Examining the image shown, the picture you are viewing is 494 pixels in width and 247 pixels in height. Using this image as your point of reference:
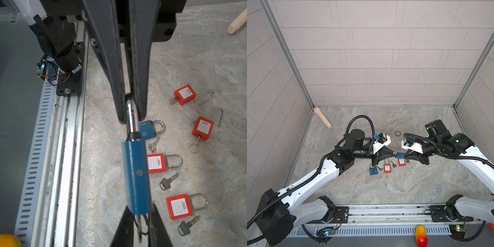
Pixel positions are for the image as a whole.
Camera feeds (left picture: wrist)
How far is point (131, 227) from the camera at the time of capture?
0.070m

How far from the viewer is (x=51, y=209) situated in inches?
12.59

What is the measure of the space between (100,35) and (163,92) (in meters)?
0.360

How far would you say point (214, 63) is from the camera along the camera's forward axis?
0.423 meters

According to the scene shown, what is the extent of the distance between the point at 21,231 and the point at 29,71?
42.7 cm

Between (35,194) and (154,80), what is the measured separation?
0.415 metres

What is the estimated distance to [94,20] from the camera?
0.070m

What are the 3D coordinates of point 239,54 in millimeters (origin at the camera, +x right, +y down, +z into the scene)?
(377, -209, 426)

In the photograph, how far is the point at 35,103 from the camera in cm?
44.1

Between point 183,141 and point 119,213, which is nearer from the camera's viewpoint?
point 119,213

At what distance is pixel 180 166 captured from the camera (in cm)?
31.7

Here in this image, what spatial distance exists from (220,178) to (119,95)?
34.1 cm

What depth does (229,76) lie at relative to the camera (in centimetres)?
39.8

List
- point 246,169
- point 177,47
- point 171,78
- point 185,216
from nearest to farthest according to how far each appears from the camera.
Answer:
point 185,216 → point 246,169 → point 171,78 → point 177,47

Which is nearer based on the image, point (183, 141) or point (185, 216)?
point (185, 216)

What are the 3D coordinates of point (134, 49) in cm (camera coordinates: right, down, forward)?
(0.6, -3.5, 7.3)

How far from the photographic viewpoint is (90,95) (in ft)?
1.424
